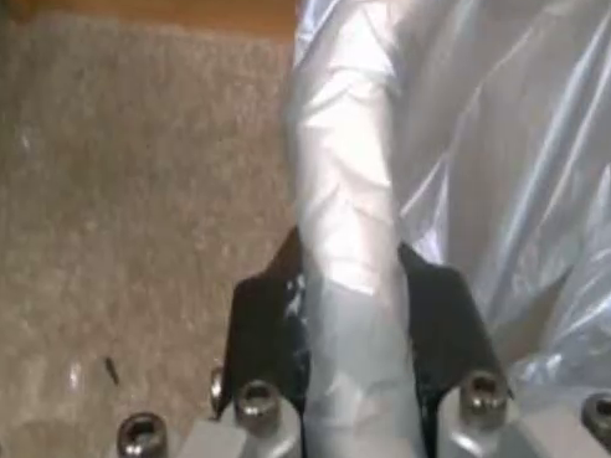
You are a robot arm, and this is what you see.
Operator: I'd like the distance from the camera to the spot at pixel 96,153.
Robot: 43.2 centimeters
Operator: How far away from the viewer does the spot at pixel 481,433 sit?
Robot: 9.2 centimeters
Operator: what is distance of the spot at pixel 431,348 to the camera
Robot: 10.8 centimeters
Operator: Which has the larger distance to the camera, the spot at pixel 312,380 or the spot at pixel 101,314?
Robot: the spot at pixel 101,314
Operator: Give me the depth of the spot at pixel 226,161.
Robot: 44.3 centimeters
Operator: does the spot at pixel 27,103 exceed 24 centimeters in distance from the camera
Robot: yes
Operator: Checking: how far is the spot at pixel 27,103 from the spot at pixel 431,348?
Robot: 41.0 centimeters
